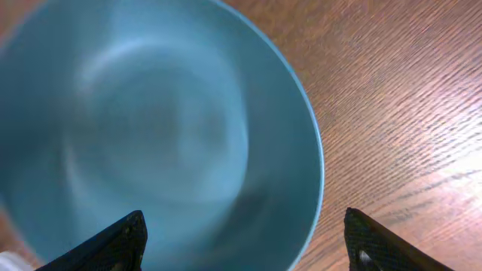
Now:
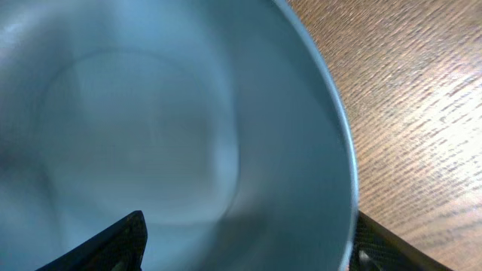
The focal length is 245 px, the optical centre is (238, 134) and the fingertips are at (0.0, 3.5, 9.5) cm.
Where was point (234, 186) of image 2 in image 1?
[245, 169]
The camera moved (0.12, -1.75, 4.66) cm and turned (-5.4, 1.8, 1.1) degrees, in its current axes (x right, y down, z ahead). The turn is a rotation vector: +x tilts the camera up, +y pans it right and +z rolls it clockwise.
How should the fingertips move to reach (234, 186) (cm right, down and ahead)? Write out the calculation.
In image 1: (245, 169)
Lens distortion: small
Corrected for the turn = (245, 169) rotated by (5.4, -1.8, -1.1) degrees = (238, 146)
Parallax in y = 146 - 186 = -40 px
Pixels from centre = 146 - 134 = 12 px
Depth = (focal length × move down - pixels from centre × move ahead) / parallax = (245 × (-1.75) - 12 × 4.66) / (-40) = (-428.75 - 55.92) / (-40) = -484.67 / (-40) = 12.1 cm
Right of the camera = (x - centre x) × depth / focal length = (234 - 238) × 12.1 / 245 = -0.2 cm
Down from the camera = (y - centre y) × depth / focal length = (186 - 134) × 12.1 / 245 = 2.6 cm
From the fingertips = (right, down, depth) - fingertips = (-0.2, 2.6, 12.1) - (0.0, 3.5, 9.5) = (-0.2, -0.9, 2.6) cm
If I closed now, would that point be between the fingertips? no
